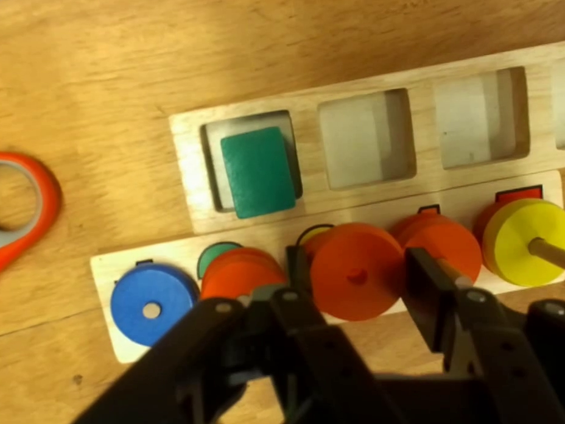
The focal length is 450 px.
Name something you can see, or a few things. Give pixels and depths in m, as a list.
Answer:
- green block (257, 172): 0.172 m
- board (372, 195): 0.199 m

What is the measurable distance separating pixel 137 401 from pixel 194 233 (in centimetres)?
13.0

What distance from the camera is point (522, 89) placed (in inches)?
7.71

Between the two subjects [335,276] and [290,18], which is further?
[290,18]

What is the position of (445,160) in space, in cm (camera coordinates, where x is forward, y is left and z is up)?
(20.8, -7.5, 2.4)

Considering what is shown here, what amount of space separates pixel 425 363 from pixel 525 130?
123mm

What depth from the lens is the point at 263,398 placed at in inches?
9.01

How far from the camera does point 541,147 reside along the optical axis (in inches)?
7.81

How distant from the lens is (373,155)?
0.206 metres

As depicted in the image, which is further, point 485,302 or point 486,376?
point 485,302

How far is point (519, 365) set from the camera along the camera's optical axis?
92 millimetres

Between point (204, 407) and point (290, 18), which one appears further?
point (290, 18)

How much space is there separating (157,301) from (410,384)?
128 mm

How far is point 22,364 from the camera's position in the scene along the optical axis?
0.726ft

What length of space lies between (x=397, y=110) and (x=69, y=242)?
16.4 cm

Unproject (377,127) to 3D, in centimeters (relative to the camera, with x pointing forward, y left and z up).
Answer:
(20.3, -4.3, 3.8)

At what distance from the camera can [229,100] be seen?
20.1cm

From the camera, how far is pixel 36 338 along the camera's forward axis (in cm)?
21.9
